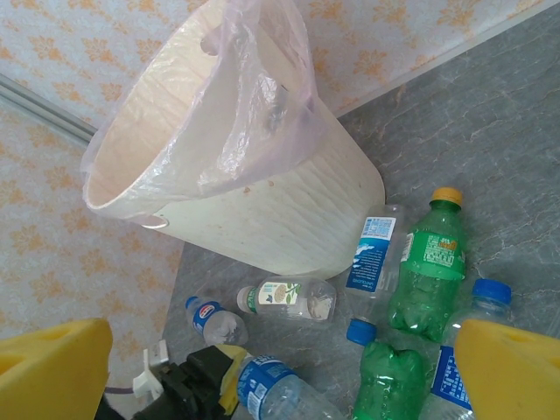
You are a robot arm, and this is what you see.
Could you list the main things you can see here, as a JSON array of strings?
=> ["trash bin", "liner bag", "plastic bottles", "gripper", "patterned wall", "grey marbled surface"]
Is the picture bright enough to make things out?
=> Yes, the scene is evenly lit and most things are easy to make out.
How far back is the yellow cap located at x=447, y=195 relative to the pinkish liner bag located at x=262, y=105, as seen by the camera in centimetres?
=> approximately 10.3 centimeters
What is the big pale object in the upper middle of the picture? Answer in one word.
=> Bin
